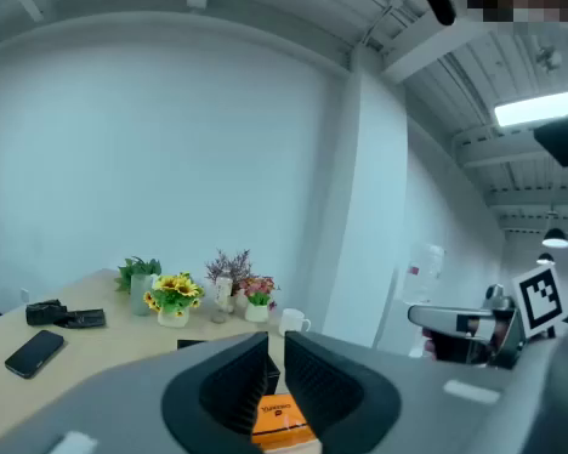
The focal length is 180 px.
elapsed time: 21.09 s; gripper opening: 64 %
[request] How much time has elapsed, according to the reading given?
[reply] The elapsed time is 21.09 s.
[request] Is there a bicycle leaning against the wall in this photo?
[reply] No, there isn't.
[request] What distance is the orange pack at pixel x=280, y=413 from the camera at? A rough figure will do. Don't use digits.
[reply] Twenty-one centimetres
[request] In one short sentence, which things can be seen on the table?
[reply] The table holds potted flowers and plants, a white mug, a black phone, a dark folded item and an orange pack.
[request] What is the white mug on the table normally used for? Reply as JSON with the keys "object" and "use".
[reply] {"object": "white mug", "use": "holding drinks"}
